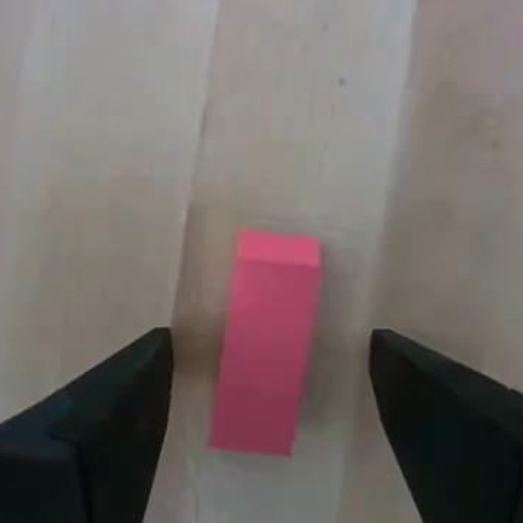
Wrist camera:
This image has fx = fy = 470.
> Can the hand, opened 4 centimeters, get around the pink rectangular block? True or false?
True
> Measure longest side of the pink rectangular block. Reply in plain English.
close to 4.8 centimeters
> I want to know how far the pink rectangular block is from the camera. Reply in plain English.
Depth: 10.2 centimeters.
